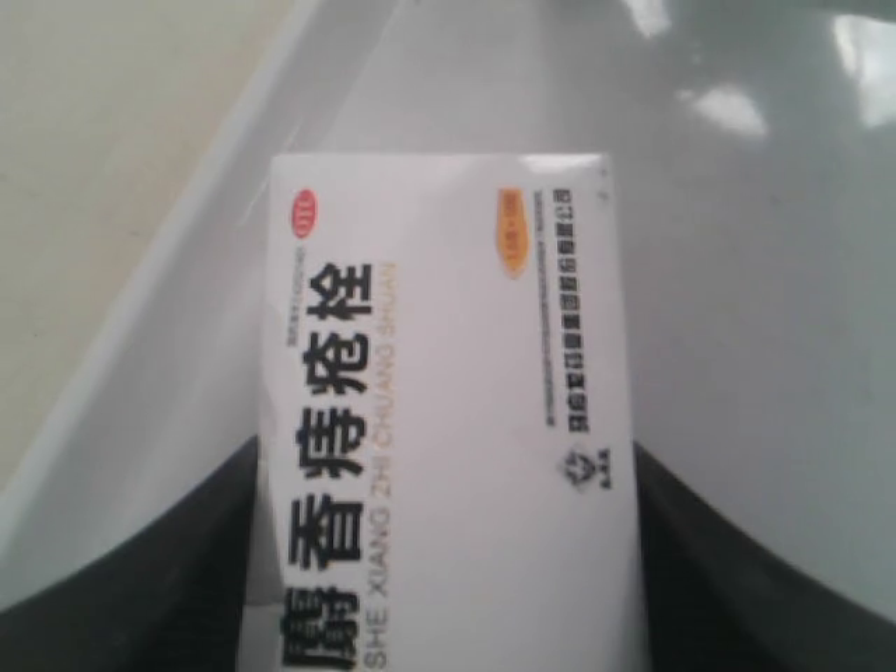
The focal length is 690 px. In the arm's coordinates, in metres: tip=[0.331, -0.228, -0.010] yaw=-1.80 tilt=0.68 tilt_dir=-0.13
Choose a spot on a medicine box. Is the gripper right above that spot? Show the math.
Medicine box: pixel (448, 422)
Spot straight below the gripper: (454, 488)
Error right in the picture: about 0.000 m
Error up in the picture: about 0.008 m
Picture right, in the arm's axes = (cos(yaw), sin(yaw)) = (cos(-1.80), sin(-1.80)) = (-0.227, -0.974)
Picture up, in the arm's axes = (-sin(yaw), cos(yaw)) = (0.974, -0.227)
Move = error right * picture right + error up * picture up = 0.000 * (-0.227, -0.974) + 0.008 * (0.974, -0.227) = (0.008, -0.002) m
Target = tip + move = (0.331, -0.228) + (0.008, -0.002) = (0.339, -0.230) m
Distance to move = sqrt(0.008^2 + (-0.002)^2) = 0.008 m
Lined up (within 0.02 m)? 0.008 < 0.02, so yes
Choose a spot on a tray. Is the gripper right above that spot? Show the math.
Tray: pixel (756, 280)
Spot straight below the gripper: (454, 488)
Error right in the picture: about 0.061 m
Error up in the picture: about 0.043 m
Picture right, in the arm's axes = (cos(yaw), sin(yaw)) = (cos(-1.80), sin(-1.80)) = (-0.227, -0.974)
Picture up, in the arm's axes = (-sin(yaw), cos(yaw)) = (0.974, -0.227)
Move = error right * picture right + error up * picture up = 0.061 * (-0.227, -0.974) + 0.043 * (0.974, -0.227) = (0.028, -0.069) m
Target = tip + move = (0.331, -0.228) + (0.028, -0.069) = (0.359, -0.297) m
Distance to move = sqrt(0.028^2 + (-0.069)^2) = 0.074 m
Lined up (within 0.02 m)? 0.074 >= 0.02, so no
